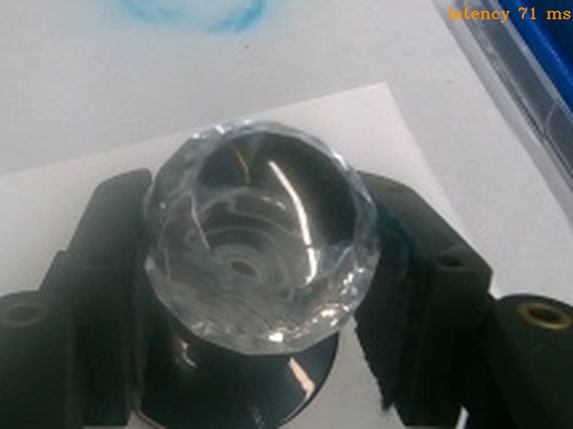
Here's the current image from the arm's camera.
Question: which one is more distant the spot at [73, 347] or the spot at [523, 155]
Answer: The spot at [523, 155].

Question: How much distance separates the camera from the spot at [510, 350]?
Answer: 70mm.

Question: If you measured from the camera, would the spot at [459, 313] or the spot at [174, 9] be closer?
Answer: The spot at [459, 313].

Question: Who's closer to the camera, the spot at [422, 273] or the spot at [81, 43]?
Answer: The spot at [422, 273].

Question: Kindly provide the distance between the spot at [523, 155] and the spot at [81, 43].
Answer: 135mm.

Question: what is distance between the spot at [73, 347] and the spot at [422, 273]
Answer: 46mm.

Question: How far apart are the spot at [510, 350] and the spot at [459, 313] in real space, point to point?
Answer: 12mm.

